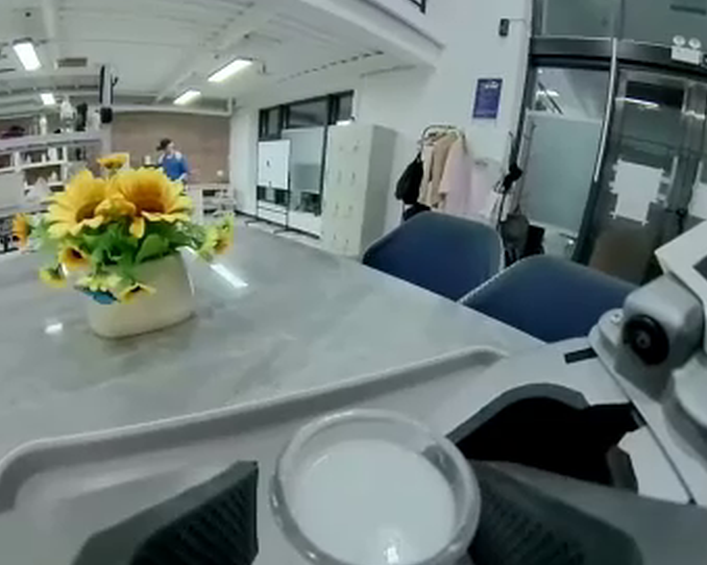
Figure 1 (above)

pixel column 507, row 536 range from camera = 0.06 meters
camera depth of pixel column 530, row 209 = 3.22 meters
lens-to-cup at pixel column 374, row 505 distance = 0.07 meters
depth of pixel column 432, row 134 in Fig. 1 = 3.22 meters
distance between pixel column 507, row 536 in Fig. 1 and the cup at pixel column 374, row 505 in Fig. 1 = 0.04 meters
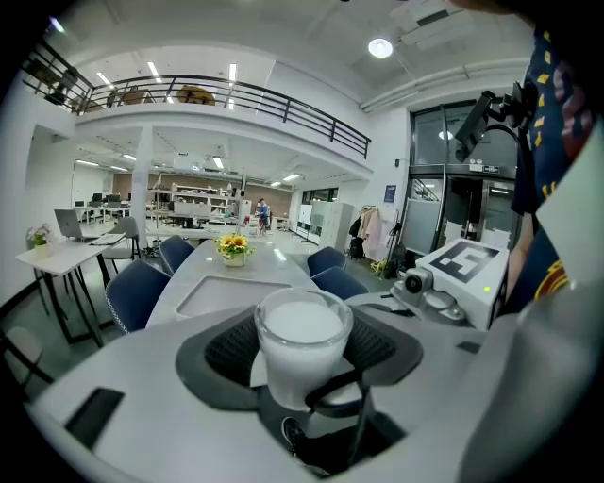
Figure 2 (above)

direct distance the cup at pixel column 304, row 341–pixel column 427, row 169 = 4.28 meters
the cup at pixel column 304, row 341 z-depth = 0.06 meters
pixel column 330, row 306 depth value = 0.08 meters
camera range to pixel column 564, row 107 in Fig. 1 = 2.83 meters
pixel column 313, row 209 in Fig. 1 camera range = 5.20 meters
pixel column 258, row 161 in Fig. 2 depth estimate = 4.29 meters
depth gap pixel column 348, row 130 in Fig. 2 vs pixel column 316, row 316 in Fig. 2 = 3.29 meters
